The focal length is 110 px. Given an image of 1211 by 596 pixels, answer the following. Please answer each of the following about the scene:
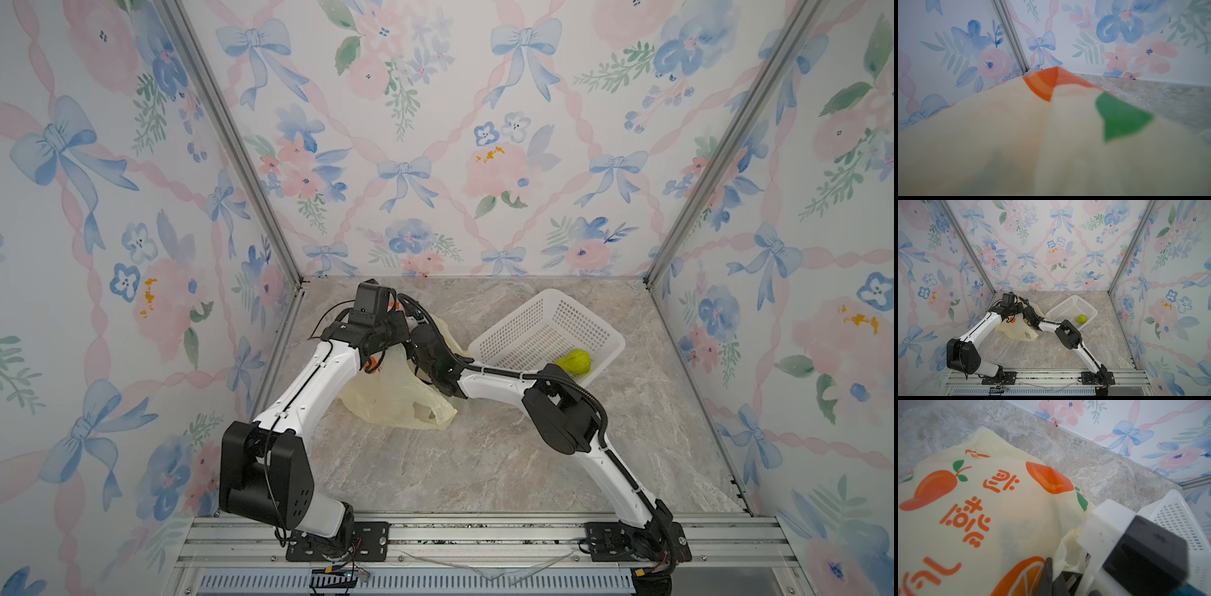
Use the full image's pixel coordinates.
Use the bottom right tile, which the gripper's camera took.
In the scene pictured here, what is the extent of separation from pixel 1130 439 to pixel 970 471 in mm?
499

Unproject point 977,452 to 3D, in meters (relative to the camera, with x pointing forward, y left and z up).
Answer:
(0.192, 0.130, 0.078)

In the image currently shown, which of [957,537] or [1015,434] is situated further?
[1015,434]

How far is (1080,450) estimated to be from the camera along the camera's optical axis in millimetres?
372

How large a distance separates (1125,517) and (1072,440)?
0.366 m

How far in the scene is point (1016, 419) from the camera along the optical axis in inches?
12.32

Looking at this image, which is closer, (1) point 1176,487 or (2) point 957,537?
(2) point 957,537

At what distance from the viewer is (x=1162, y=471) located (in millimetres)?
525

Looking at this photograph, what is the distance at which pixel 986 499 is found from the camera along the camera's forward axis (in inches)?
4.52

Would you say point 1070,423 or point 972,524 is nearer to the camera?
point 972,524

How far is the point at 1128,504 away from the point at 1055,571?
1.409ft

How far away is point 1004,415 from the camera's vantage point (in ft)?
0.993

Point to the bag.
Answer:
[1008, 510]

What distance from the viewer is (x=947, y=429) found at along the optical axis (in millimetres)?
247

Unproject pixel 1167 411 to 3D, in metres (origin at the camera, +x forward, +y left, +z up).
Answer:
(0.307, -0.323, 0.233)

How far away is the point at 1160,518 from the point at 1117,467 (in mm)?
239

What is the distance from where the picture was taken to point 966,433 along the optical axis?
25.9cm

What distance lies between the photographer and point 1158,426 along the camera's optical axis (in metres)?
0.344
